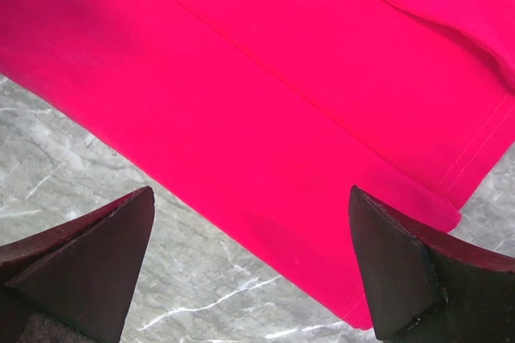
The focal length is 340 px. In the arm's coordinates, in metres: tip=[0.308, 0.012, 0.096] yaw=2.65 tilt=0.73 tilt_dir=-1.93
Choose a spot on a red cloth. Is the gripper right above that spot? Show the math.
Red cloth: at (263, 85)
Spot straight below the gripper: (269, 163)
Offset right in the picture ~ -0.004 m
Offset up in the picture ~ 0.051 m
Picture right, in the arm's axes = (cos(yaw), sin(yaw)) = (cos(2.65), sin(2.65)) = (-0.882, 0.472)
Picture up, in the arm's axes = (-sin(yaw), cos(yaw)) = (-0.472, -0.882)
Move = offset right * picture right + offset up * picture up = -0.004 * (-0.882, 0.472) + 0.051 * (-0.472, -0.882) = (-0.021, -0.047) m
Target = tip + move = (0.308, 0.012) + (-0.021, -0.047) = (0.287, -0.035) m
Length of the move = sqrt((-0.021)**2 + (-0.047)**2) = 0.051 m
Lined up (within 0.02 m)? 0.051 >= 0.02, so no
